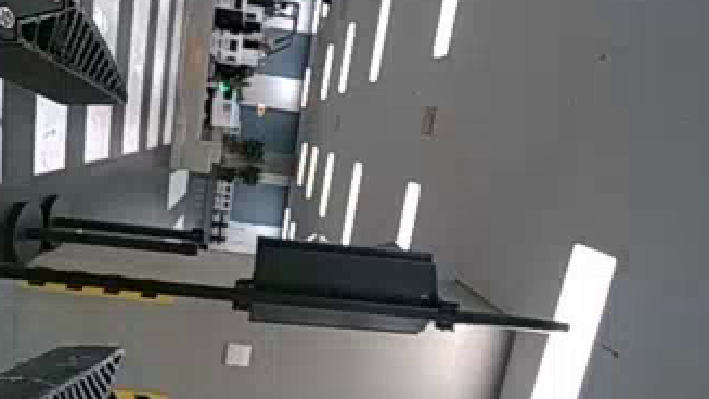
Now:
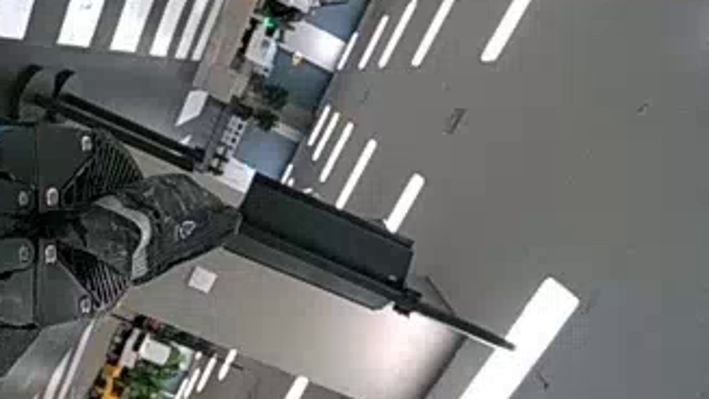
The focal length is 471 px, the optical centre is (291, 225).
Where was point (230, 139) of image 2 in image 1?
[223, 204]
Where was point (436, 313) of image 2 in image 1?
[479, 317]
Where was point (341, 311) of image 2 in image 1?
[383, 346]
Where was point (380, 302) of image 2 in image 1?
[420, 324]
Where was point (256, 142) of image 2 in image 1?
[248, 198]
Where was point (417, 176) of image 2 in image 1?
[412, 184]
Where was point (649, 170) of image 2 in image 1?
[634, 111]
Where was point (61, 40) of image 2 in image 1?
[37, 170]
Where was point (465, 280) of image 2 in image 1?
[494, 272]
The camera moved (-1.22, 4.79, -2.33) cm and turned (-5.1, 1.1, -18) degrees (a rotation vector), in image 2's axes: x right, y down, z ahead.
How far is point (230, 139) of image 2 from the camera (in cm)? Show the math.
Same point in image 1: (223, 204)
Lens distortion: small
Corrected for the turn = (223, 204) rotated by (5.1, -1.1, 18) degrees = (230, 141)
Shift in y = 141 - 139 = 2 px, too small to triangulate
Depth by eye ≈ 1171.6 cm
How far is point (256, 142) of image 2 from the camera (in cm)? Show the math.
Same point in image 1: (248, 198)
Lens distortion: small
Corrected for the turn = (248, 198) rotated by (5.1, -1.1, 18) degrees = (256, 143)
Shift in y = 143 - 142 = 1 px, too small to triangulate
Depth by eye ≈ 1195.1 cm
